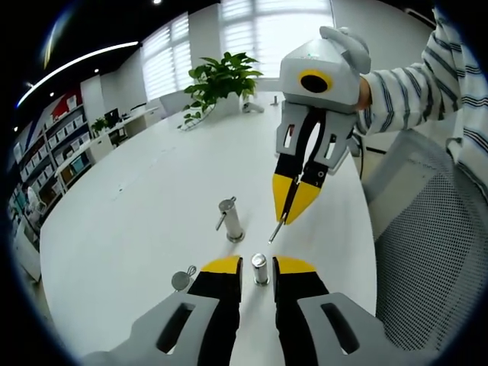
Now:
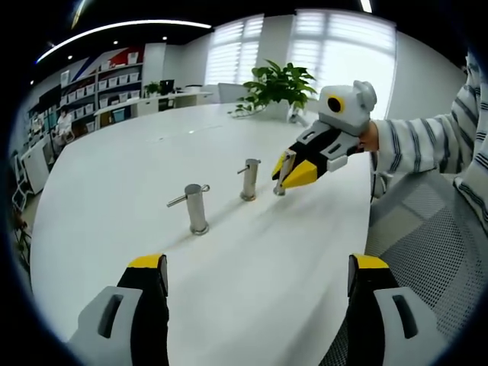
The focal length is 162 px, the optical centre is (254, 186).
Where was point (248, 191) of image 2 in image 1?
[235, 232]
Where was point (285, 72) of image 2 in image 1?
[224, 64]
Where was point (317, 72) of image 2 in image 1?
[256, 52]
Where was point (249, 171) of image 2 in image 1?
[229, 218]
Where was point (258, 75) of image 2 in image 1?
[197, 75]
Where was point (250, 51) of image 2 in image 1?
[183, 53]
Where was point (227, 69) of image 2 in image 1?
[165, 78]
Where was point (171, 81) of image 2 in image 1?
[115, 111]
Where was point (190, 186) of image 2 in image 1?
[175, 276]
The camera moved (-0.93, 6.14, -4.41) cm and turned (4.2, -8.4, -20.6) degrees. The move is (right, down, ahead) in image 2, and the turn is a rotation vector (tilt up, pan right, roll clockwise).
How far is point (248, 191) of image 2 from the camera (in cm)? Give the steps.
Match in image 1: (235, 232)
Lens distortion: small
Without the rotation = (235, 232) rotated by (-4.2, 8.4, 20.6) degrees = (241, 239)
Shift in y = 239 - 191 = 48 px
Pixels from centre = 239 - 186 = 53 px
Depth = (focal length * move down - pixels from centre * move ahead) / shift = (162 * 6.14 - 53 * (-4.41)) / 48 = (994.68 - (-233.73)) / 48 = 1228.41 / 48 = 25.6 cm
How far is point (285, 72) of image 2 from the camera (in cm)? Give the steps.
Match in image 1: (224, 64)
Lens distortion: too large to triangulate
Depth by eye: about 73.7 cm
